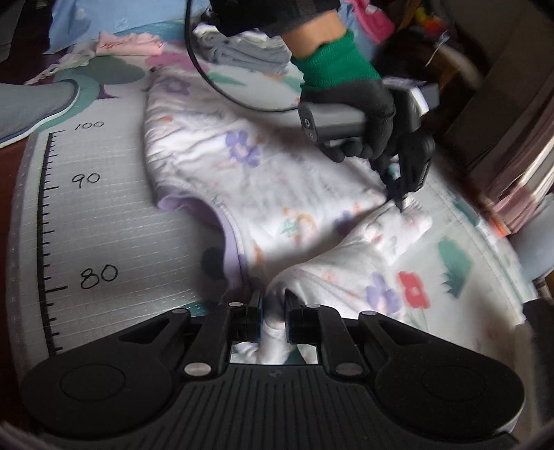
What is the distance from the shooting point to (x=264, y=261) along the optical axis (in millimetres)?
186

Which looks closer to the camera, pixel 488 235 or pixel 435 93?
pixel 435 93

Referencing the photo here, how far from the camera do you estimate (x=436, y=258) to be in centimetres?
35.3

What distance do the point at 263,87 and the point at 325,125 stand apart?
370 mm

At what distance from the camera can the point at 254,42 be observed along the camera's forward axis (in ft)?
1.703

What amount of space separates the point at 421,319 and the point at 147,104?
1.421 ft

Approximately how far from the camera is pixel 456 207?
1.964 ft

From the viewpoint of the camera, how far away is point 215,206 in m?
0.179

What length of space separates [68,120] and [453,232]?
2.293 ft

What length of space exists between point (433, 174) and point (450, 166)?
1.000ft

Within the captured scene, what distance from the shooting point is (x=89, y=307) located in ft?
0.422

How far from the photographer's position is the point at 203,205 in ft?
0.624

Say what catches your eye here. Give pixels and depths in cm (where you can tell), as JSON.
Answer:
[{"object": "green cuff", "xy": [339, 62], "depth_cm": 18.4}, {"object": "height ruler", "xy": [52, 222], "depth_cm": 14.7}, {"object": "crotch", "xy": [274, 332]}]

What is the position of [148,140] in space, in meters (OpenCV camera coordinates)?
(-0.120, -0.092, 0.220)

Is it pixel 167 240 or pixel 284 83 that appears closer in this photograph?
pixel 167 240

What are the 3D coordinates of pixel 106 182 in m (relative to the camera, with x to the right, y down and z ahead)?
(-0.146, -0.046, 0.192)

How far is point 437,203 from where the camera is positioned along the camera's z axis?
520mm

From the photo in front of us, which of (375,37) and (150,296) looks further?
(375,37)
